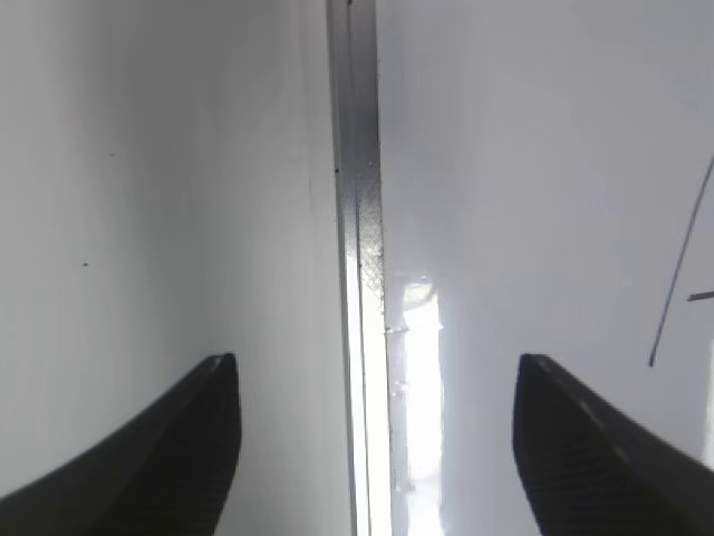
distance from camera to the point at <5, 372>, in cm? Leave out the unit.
24.3
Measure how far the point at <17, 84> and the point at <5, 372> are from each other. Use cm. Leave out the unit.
12.3
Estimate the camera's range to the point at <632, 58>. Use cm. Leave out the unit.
23.0
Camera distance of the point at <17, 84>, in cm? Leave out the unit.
22.2
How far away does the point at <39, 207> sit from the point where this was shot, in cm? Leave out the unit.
23.1
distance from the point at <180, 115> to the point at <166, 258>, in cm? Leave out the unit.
6.1
